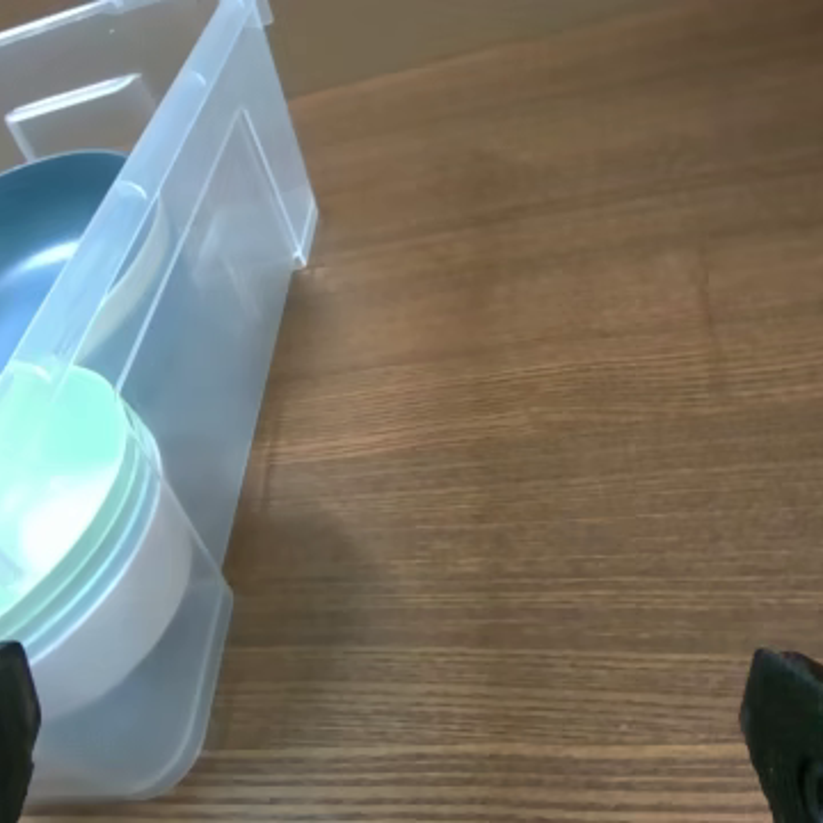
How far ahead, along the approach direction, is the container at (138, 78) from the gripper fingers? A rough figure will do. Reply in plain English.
The fingertips would draw even with the container at (138, 78) after a forward move of 39 cm.
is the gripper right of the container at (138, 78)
yes
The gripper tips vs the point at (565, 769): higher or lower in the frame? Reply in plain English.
In the frame, the gripper tips appear higher than the point at (565, 769).
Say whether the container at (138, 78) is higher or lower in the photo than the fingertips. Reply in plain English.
The container at (138, 78) is higher in the photo.
